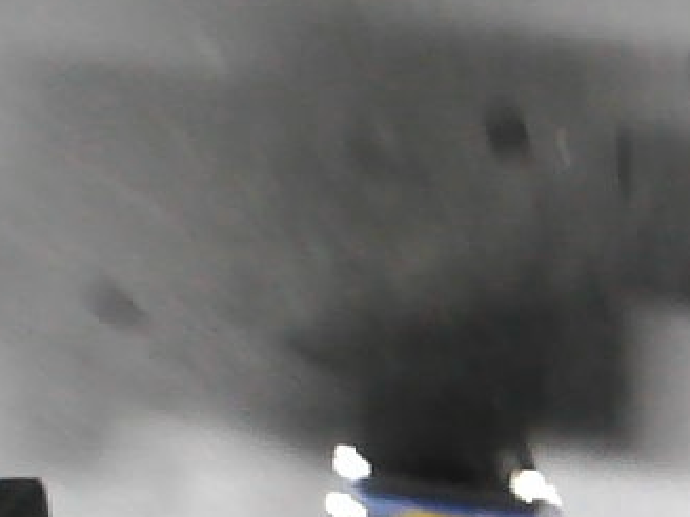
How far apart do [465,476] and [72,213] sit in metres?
0.068

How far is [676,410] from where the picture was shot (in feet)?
0.489

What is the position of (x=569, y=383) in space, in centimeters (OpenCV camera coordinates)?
(3.2, 1.8, 14.9)

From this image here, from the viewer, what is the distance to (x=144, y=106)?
146 millimetres

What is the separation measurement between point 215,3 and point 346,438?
0.064 meters

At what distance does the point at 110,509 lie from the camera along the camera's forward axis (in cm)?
15.5

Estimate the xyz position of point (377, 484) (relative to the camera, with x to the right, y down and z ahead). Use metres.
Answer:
(0.005, 0.032, 0.146)

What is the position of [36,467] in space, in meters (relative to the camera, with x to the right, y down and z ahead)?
(-0.045, 0.031, 0.154)

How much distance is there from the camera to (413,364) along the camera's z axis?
150 mm

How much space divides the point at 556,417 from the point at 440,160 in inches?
1.61

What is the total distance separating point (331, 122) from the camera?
14.5cm

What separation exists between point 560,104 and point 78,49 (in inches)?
2.61

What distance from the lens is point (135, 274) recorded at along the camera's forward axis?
150mm

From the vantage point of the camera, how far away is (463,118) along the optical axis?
144 millimetres

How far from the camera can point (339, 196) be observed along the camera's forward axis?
0.147 meters

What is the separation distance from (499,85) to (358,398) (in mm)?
49

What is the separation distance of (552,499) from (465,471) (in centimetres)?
1.3

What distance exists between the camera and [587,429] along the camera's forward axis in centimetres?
15.0
